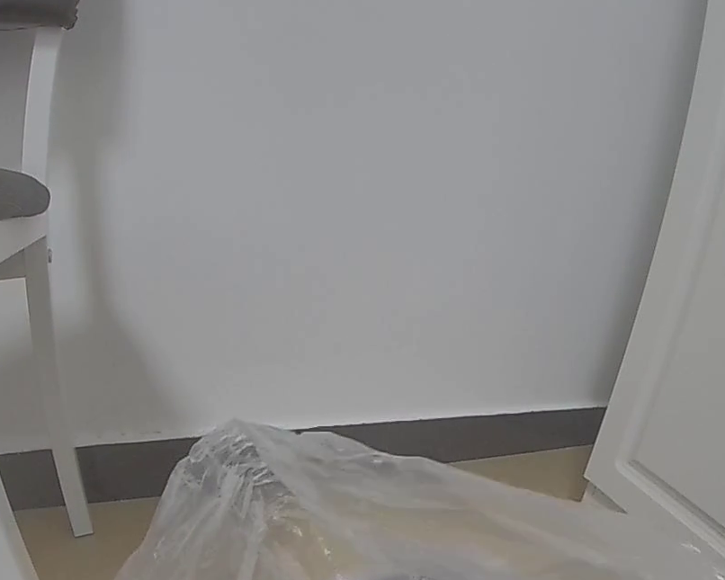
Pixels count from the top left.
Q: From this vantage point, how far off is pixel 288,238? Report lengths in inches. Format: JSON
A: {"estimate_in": 24.2}
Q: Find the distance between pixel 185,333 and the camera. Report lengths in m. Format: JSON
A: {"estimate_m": 0.600}
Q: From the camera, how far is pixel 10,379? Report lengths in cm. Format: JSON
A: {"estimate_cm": 52.8}
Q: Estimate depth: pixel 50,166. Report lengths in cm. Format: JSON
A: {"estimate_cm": 51.0}
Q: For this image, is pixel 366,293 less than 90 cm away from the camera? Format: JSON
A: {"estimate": true}
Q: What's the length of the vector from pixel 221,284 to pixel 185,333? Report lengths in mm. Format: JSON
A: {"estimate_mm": 78}
